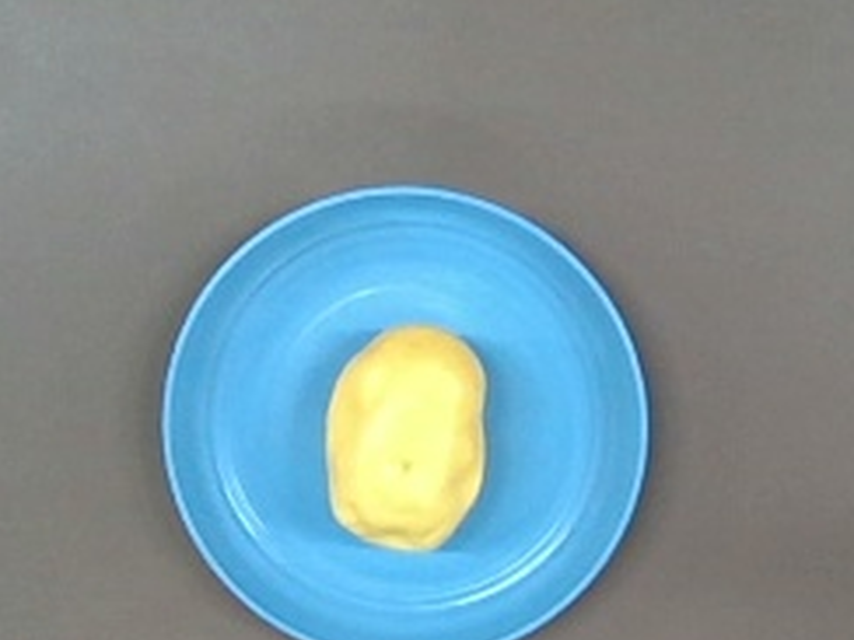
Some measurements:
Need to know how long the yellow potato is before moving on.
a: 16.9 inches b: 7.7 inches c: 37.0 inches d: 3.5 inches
d: 3.5 inches
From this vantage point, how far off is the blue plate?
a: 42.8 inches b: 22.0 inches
b: 22.0 inches
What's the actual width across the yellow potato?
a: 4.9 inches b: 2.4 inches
b: 2.4 inches
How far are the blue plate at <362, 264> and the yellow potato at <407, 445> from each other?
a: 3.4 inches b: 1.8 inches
a: 3.4 inches
